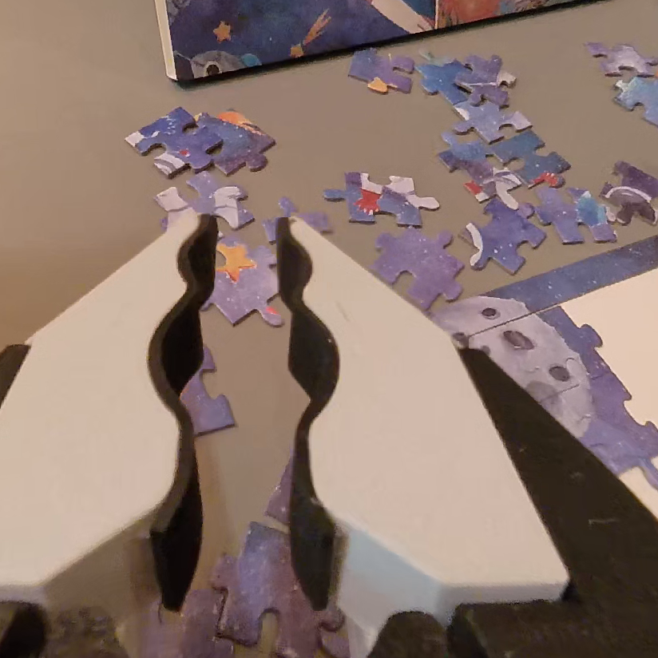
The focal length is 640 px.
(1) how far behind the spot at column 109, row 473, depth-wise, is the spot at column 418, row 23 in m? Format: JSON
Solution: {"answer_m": 0.262}
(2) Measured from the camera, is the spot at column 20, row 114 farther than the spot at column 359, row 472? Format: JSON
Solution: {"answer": true}
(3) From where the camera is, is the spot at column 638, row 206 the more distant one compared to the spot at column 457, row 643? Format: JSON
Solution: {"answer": true}
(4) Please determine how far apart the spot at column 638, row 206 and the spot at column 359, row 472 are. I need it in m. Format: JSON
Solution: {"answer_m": 0.282}
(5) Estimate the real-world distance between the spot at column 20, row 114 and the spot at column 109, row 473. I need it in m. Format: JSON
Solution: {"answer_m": 0.232}
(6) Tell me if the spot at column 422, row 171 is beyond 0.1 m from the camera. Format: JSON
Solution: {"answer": true}
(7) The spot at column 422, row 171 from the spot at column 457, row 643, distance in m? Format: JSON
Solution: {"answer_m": 0.248}
